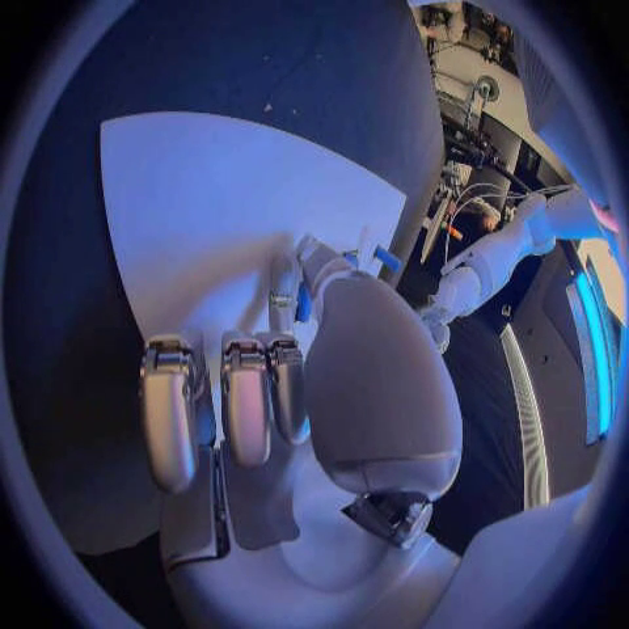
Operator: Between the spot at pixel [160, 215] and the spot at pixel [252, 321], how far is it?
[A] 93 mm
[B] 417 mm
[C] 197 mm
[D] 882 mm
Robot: [A] 93 mm
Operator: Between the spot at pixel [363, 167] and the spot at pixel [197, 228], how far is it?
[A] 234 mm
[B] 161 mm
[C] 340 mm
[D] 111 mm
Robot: [B] 161 mm
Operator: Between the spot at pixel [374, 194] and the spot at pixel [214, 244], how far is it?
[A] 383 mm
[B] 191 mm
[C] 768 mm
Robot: [B] 191 mm
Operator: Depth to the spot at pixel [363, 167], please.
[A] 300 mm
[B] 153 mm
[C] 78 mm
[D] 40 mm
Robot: [B] 153 mm
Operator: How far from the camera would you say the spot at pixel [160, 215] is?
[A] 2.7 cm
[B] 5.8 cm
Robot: [B] 5.8 cm
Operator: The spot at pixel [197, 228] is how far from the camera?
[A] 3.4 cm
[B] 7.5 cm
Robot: [B] 7.5 cm
